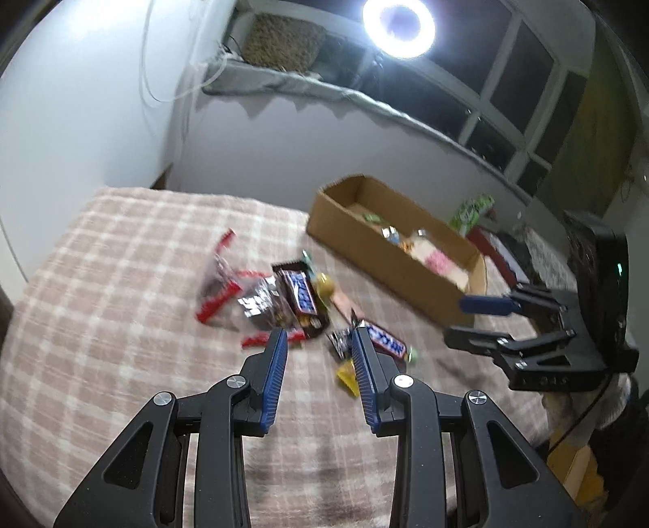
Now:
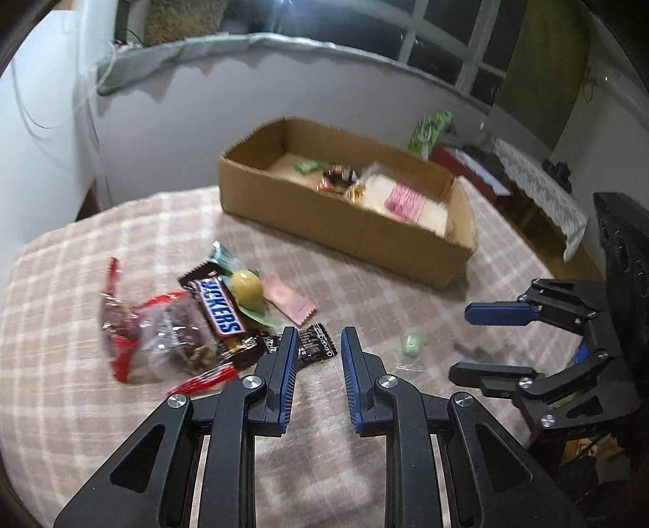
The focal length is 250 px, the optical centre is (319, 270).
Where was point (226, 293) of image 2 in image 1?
[308, 285]
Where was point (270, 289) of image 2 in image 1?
[334, 294]
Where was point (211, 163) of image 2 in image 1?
[279, 190]
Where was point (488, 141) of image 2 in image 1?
[522, 231]
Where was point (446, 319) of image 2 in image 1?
[450, 353]
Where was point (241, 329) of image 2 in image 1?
[315, 312]
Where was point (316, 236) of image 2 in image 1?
[372, 269]
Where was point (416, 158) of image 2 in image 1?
[455, 233]
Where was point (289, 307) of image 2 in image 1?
[345, 309]
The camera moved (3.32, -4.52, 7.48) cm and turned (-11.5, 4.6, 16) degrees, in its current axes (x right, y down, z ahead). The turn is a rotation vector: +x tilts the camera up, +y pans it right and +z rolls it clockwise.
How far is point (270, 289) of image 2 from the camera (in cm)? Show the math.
In image 1: (334, 294)
Lens distortion: small
Without the rotation = (334, 294) rotated by (11.5, -4.6, -16) degrees = (313, 242)
Disparity in y = 242 - 289 = -47 px
Pixels from centre = 242 - 270 = -28 px
Depth = (focal length * move down - pixels from centre * move ahead) / disparity = (250 * (-4.52) - (-28) * 7.48) / (-47) = (-1130 - (-209.44)) / (-47) = -920.56 / (-47) = 19.6 cm
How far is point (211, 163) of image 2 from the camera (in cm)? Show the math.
In image 1: (279, 190)
Lens distortion: too large to triangulate
Depth ~ 62.8 cm
